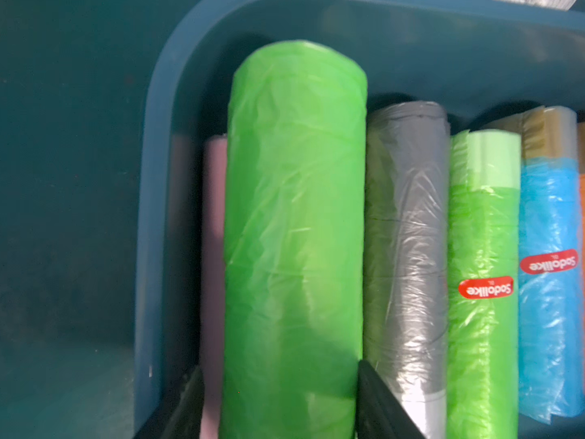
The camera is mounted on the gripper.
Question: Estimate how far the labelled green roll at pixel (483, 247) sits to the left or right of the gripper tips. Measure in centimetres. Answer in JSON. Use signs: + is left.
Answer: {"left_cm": -10.0}

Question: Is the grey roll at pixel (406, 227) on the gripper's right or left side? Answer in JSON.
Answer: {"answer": "right"}

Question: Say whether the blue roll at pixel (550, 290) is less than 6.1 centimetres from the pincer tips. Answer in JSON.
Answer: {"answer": false}

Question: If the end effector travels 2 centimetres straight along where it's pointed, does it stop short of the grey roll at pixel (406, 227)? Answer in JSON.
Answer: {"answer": true}

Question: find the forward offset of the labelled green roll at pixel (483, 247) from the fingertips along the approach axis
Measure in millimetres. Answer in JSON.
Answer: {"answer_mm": 47}

